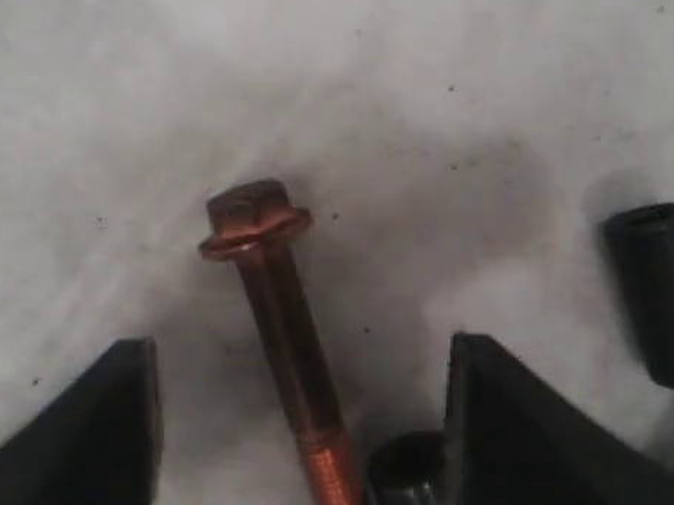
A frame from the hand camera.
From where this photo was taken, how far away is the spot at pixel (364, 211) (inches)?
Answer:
6.0 inches.
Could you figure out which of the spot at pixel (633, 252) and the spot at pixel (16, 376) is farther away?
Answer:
The spot at pixel (633, 252).
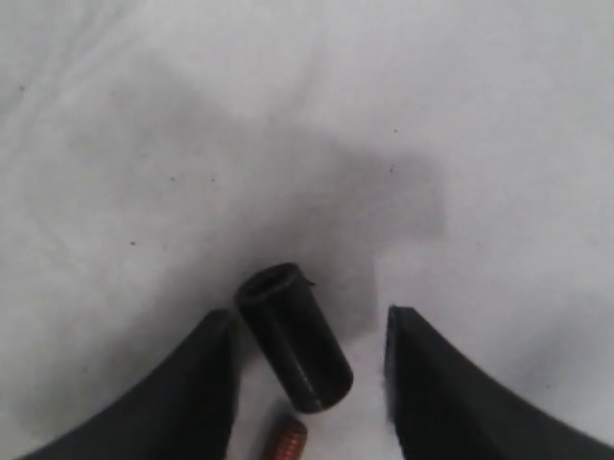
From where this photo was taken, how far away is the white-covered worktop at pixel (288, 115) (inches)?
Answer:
4.9 inches.
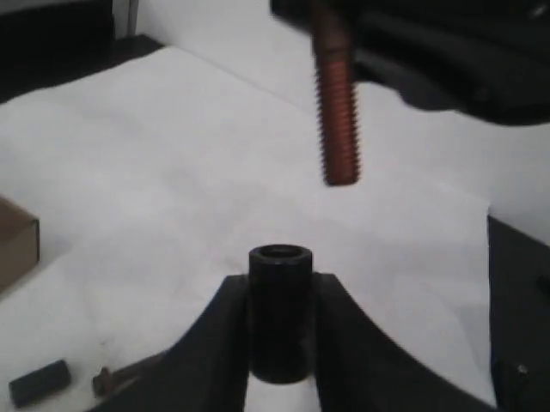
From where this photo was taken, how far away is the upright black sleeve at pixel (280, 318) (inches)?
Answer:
4.1 inches.
